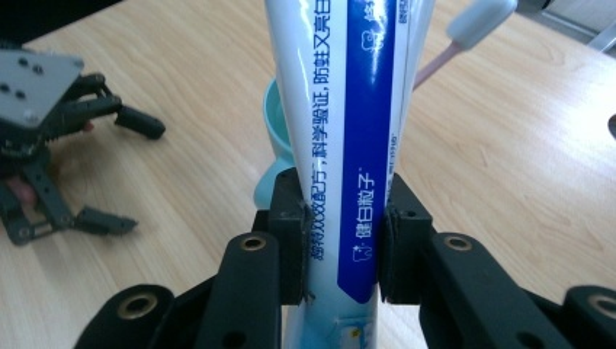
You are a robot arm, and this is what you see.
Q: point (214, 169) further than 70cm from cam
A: no
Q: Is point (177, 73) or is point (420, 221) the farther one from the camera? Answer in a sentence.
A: It would be point (177, 73).
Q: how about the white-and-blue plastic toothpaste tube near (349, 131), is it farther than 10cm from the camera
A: no
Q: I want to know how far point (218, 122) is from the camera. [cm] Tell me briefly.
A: Depth: 31.6cm.
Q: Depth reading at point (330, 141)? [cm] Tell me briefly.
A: 7.3cm.
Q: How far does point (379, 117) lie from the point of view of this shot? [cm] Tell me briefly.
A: Roughly 7.2cm from the viewpoint.
